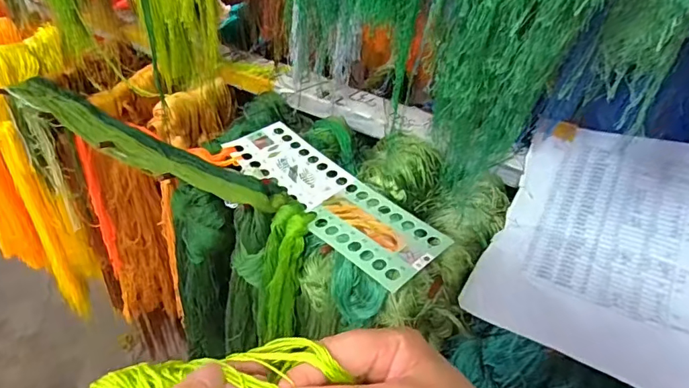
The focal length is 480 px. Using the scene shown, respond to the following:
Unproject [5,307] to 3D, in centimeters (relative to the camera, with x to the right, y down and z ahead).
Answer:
(-107.1, 35.7, 144.6)

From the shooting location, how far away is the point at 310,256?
50.7cm

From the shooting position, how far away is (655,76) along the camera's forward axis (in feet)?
1.49

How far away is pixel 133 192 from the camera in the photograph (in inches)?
28.70

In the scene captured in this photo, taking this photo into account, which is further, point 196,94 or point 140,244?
point 140,244

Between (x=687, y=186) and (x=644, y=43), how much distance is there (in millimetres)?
201

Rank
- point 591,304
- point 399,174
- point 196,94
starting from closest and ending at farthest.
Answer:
point 591,304, point 399,174, point 196,94

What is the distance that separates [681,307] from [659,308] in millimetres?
18

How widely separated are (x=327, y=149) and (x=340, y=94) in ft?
0.30

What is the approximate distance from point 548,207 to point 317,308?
0.27 m

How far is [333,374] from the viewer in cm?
25.6

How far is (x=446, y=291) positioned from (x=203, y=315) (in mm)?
365

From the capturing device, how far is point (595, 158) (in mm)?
563

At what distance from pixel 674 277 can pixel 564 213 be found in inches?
4.34

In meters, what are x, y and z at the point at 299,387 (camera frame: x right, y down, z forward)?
(-0.024, 0.100, 0.248)

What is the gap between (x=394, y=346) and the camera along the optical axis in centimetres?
26.9

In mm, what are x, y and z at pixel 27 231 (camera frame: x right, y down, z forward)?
(-645, 77, 933)

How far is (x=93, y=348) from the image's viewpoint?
141.1 centimetres

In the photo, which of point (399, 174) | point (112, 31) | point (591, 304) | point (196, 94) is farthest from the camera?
point (112, 31)

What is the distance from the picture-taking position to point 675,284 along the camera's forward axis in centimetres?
46.6

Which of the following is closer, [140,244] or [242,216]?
[242,216]

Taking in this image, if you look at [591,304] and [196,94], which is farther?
[196,94]

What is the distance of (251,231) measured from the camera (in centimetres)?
51.2
